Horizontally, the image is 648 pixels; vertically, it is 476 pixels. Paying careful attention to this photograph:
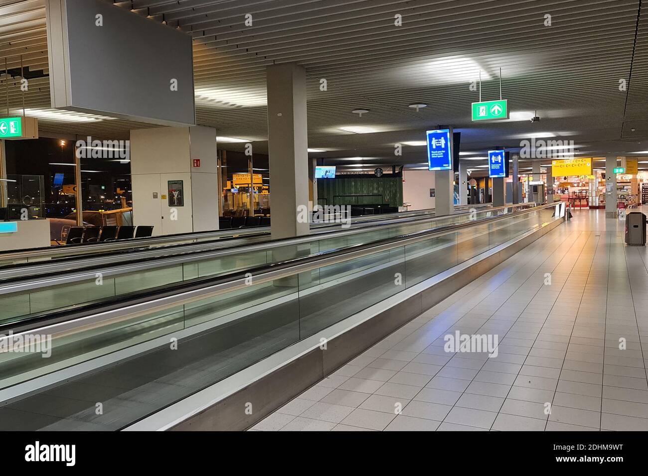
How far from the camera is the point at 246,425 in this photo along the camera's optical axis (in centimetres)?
359

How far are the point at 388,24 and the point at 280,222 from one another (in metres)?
3.66

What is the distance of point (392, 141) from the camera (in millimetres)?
19891

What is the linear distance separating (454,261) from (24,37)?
6.98 metres

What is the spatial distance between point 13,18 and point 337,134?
1219cm

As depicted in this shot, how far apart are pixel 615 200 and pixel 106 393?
32.9 metres

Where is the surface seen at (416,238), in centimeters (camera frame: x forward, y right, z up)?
(710, 121, -1)

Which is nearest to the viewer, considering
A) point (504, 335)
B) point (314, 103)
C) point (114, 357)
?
point (114, 357)

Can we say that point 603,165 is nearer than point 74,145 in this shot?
No

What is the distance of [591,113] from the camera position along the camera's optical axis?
1370 cm

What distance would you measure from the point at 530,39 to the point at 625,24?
3.61 ft

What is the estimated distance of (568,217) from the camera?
2886 cm

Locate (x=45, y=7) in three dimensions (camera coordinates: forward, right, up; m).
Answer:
(5.63, -2.87, 2.37)

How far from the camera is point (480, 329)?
606cm

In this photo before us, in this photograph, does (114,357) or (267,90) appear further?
(267,90)

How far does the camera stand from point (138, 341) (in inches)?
117

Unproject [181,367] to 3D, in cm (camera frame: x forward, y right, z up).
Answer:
(323, -84, -77)

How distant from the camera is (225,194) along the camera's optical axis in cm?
2233

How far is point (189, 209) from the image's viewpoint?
46.6 ft

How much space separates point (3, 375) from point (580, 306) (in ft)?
22.4

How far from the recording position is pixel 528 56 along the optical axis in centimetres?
807

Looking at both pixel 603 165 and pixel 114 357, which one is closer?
pixel 114 357

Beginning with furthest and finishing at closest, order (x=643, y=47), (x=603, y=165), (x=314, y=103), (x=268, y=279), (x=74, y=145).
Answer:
(x=603, y=165) > (x=74, y=145) > (x=314, y=103) > (x=643, y=47) > (x=268, y=279)
